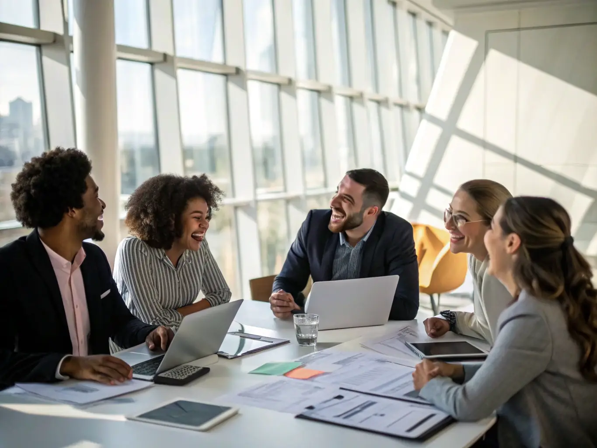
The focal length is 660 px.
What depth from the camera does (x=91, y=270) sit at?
103 inches

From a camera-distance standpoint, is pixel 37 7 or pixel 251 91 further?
pixel 251 91

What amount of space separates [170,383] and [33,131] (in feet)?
10.7

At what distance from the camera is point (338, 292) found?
8.80ft

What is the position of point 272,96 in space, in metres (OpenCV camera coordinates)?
(-0.30, -1.48, 7.72)

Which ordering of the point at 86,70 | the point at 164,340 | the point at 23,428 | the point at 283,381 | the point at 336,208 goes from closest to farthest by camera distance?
the point at 23,428 < the point at 283,381 < the point at 164,340 < the point at 336,208 < the point at 86,70

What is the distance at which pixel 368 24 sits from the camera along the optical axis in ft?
32.8

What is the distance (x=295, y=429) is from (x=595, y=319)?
87 centimetres

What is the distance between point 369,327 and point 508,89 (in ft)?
19.0

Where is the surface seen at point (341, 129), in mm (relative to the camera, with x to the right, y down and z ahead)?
(610, -1333, 9352)

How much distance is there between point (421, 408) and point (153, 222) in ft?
5.82

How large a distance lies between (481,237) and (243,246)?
4756 mm

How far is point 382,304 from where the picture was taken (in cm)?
280

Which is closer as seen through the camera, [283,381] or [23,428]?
[23,428]

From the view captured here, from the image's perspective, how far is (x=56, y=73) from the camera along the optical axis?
470 cm

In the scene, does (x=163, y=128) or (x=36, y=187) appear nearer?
(x=36, y=187)

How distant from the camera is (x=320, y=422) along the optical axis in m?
1.74

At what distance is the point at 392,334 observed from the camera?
105 inches

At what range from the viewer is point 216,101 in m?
6.84

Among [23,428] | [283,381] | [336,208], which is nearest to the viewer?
[23,428]

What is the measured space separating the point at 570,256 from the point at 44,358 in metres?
1.62

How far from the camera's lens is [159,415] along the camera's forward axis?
1.80 meters

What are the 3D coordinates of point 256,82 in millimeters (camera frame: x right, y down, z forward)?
(-470, -1600, 7512)
